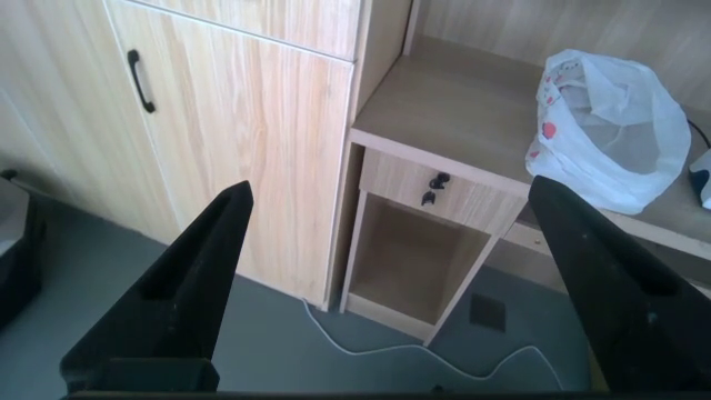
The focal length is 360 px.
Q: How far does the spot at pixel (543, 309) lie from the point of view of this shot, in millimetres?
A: About 1124 millimetres
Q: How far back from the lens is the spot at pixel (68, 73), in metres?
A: About 0.712 metres
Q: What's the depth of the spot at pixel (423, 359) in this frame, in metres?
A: About 0.996 metres
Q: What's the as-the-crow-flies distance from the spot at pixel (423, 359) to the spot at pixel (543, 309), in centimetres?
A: About 42.3 centimetres
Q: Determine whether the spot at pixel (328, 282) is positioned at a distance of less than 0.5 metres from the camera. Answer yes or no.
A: No
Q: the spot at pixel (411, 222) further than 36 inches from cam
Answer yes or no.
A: Yes
